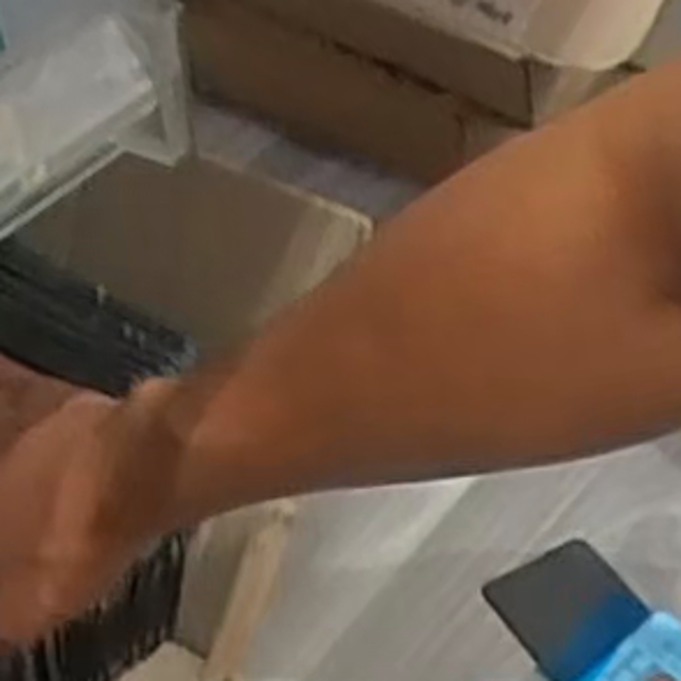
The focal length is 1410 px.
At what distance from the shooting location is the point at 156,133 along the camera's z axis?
1.155ft

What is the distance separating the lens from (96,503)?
0.512 meters

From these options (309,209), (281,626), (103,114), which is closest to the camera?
(103,114)

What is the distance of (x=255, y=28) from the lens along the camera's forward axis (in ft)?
3.225

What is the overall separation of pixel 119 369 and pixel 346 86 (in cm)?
39.3

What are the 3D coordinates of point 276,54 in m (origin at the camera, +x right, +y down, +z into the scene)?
(-0.045, -0.200, 0.991)

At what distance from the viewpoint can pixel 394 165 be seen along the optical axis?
101.2 centimetres

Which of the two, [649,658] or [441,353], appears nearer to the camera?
[441,353]

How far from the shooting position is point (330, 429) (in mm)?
437

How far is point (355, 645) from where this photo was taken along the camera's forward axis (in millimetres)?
734

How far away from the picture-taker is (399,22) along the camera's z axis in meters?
0.927

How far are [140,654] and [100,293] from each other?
18.8cm

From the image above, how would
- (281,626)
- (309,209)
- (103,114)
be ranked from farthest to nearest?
1. (281,626)
2. (309,209)
3. (103,114)

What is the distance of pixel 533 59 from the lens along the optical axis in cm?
89.0

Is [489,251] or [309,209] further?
[309,209]

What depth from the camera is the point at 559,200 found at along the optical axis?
1.148ft

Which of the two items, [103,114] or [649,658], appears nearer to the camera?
[103,114]

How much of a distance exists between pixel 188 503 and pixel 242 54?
57.2cm

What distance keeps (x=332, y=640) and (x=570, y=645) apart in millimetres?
125

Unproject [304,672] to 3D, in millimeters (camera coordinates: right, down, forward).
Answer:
(-18, 171, 717)

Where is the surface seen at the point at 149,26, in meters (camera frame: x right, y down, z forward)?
(-0.045, -0.074, 0.334)

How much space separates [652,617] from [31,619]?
35.0cm

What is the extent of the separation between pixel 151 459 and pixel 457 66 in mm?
511
